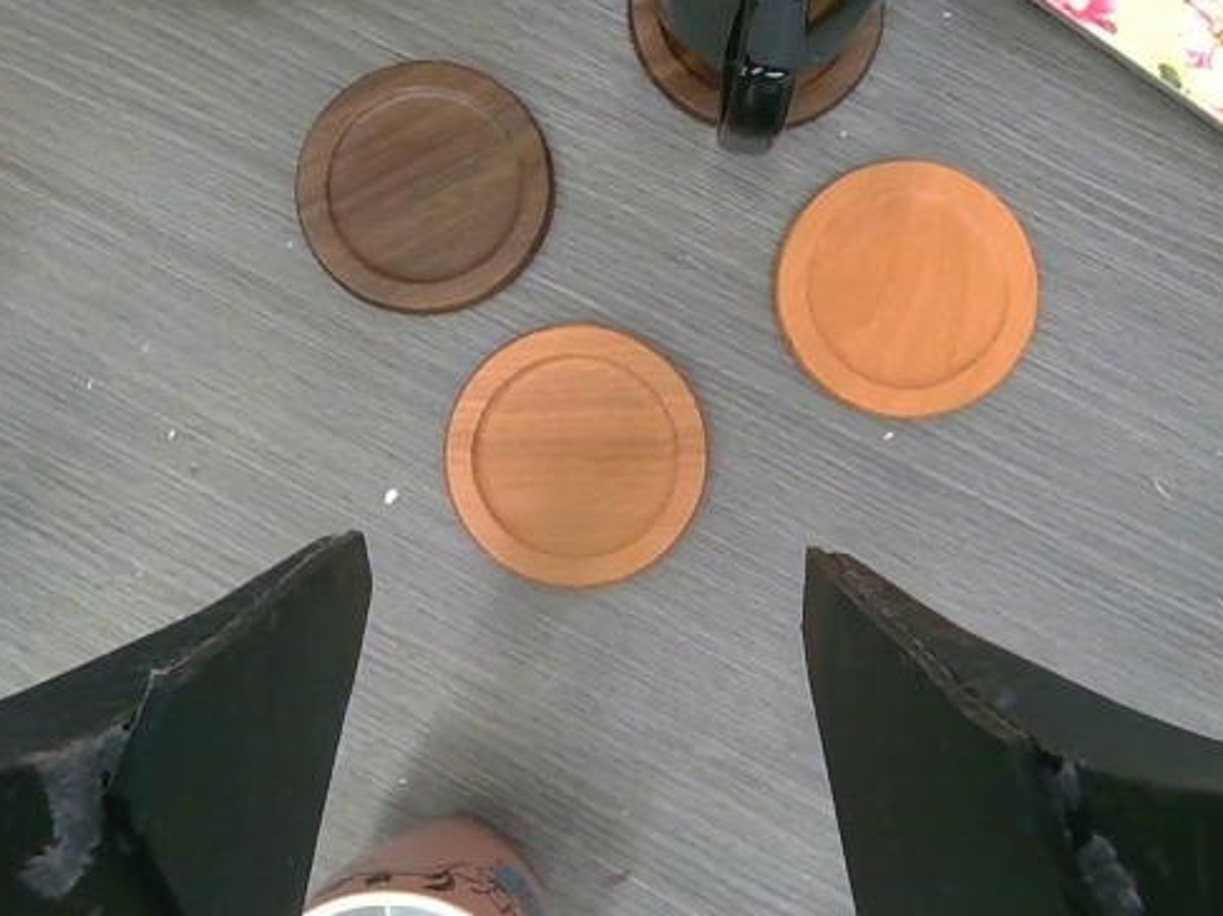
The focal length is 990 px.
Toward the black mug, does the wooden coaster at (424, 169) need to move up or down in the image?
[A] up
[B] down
A

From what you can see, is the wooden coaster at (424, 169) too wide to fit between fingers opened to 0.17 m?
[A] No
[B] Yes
A

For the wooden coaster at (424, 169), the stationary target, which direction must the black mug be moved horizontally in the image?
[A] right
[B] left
B

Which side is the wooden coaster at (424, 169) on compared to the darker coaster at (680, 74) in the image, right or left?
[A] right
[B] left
B

